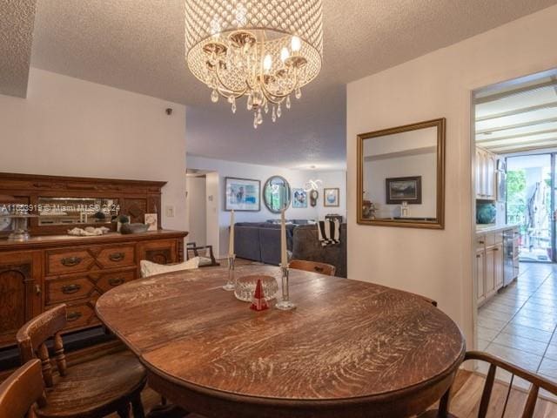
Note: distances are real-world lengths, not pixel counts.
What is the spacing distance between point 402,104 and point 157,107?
8.29 ft

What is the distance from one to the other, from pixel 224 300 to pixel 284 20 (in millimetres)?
1288

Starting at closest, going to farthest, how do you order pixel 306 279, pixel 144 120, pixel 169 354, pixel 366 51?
pixel 169 354
pixel 306 279
pixel 366 51
pixel 144 120

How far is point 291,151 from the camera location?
6.42 metres

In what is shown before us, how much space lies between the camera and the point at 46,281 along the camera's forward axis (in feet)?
6.97

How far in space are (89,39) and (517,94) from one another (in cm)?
361

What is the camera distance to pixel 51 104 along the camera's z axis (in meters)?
2.66

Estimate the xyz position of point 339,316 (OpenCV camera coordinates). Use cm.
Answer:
(24, 42, 117)

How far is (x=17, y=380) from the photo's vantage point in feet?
2.21

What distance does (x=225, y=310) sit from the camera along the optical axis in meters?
1.22

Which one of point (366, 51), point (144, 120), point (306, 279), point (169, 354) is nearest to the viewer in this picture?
point (169, 354)

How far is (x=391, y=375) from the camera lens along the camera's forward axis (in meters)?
0.75

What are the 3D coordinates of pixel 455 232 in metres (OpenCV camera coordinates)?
(1.32, 0.17, 2.22)

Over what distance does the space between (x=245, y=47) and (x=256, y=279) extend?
118 cm

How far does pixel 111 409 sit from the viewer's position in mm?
1088

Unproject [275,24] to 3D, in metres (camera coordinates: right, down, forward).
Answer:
(-0.01, -0.82, 1.32)

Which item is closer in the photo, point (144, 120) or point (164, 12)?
point (164, 12)

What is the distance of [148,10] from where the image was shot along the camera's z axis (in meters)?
1.83

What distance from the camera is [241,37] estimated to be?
4.70ft

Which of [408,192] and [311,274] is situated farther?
[408,192]

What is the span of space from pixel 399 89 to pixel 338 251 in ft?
8.48

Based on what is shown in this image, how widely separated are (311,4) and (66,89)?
2480 mm

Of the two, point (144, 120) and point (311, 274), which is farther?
point (144, 120)
